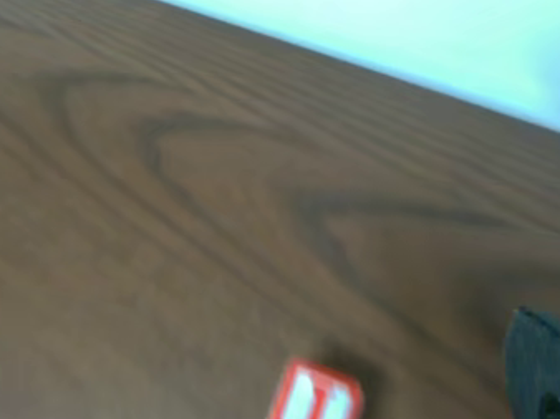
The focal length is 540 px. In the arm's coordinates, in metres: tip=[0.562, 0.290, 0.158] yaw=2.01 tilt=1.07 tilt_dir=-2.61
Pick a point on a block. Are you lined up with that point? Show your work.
Block: pixel (315, 409)
Where the gripper would land if it went straight down: below the image
Gap right in the image ≈ 0.009 m
Gap up in the image ≈ 0.015 m
Image right, in the arm's axes = (cos(yaw), sin(yaw)) = (cos(2.01), sin(2.01)) = (-0.425, 0.905)
Image up, in the arm's axes = (-sin(yaw), cos(yaw)) = (-0.905, -0.425)
Move = gap right · image right + gap up · image up = 0.009 · (-0.425, 0.905) + 0.015 · (-0.905, -0.425) = (-0.017, 0.002) m
Goal = tip + move = (0.562, 0.290) + (-0.017, 0.002) = (0.545, 0.292) m
Length of the move = √((-0.017)² + 0.002²) = 0.017 m
Lined up (within 0.02 m)? 0.017 < 0.02, so yes
